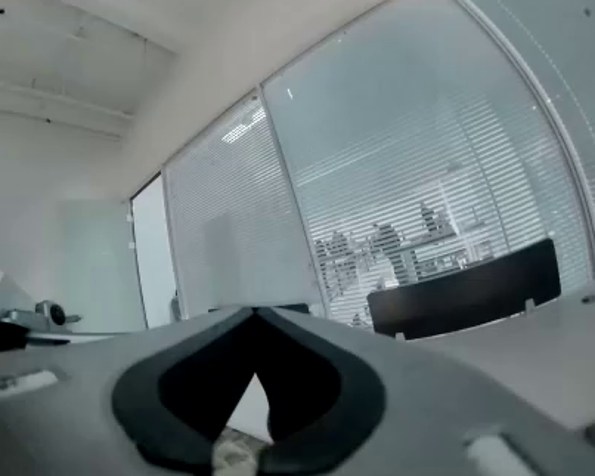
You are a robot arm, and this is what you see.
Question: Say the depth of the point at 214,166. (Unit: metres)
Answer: 1.41 metres

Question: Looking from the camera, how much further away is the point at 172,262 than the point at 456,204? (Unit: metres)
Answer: 0.85 metres

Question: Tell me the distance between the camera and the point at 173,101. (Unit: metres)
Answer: 1.64 metres

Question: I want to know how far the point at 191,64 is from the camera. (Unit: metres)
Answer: 1.51 metres

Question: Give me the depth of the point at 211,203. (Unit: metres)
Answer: 1.44 metres

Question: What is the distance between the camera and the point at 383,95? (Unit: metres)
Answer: 0.90 metres

